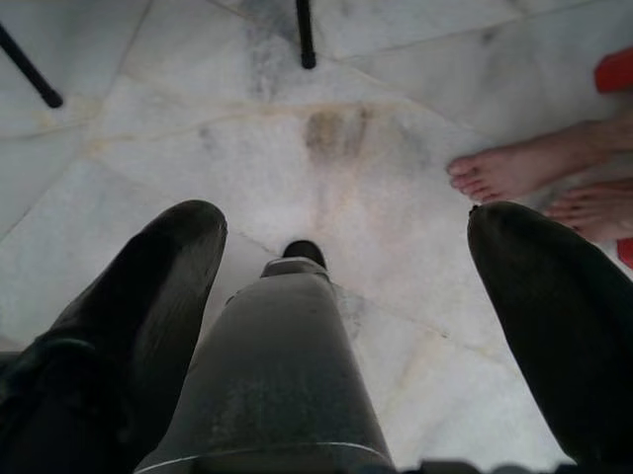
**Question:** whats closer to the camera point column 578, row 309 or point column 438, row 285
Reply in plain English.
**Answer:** Point column 578, row 309 is nearer the lens.

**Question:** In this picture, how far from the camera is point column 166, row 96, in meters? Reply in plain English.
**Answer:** It's about 0.62 meters away.

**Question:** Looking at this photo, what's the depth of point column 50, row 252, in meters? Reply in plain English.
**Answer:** Close to 0.62 meters.

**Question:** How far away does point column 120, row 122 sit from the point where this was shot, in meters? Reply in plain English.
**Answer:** That's 0.62 meters.

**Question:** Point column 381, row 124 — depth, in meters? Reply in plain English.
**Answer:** It's about 0.61 meters away.

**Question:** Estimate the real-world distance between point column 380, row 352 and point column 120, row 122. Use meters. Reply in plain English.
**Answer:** Close to 0.54 meters.

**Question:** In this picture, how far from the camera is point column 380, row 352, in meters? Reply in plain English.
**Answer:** Estimated at 0.61 meters.

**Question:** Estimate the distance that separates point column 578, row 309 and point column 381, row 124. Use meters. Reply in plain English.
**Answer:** They're about 0.58 meters apart.

